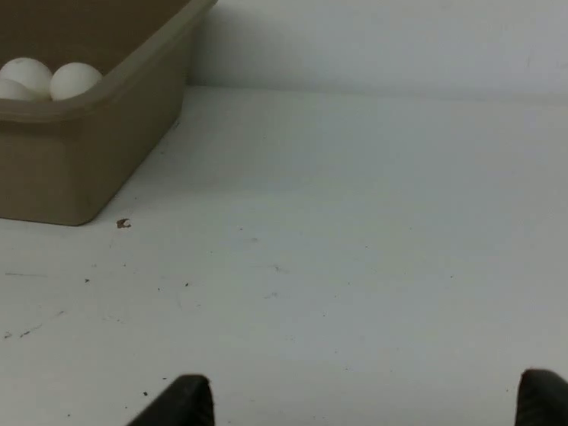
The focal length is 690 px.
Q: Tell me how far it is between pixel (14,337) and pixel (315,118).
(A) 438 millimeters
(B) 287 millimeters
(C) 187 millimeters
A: B
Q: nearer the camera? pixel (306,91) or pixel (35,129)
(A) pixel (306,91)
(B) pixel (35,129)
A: B
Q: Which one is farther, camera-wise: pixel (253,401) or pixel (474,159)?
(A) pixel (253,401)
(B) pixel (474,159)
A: B
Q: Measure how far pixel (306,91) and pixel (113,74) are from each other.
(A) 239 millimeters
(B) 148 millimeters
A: A
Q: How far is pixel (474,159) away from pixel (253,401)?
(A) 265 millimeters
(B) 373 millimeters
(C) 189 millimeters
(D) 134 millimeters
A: A
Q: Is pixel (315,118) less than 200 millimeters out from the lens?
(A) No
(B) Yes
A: A
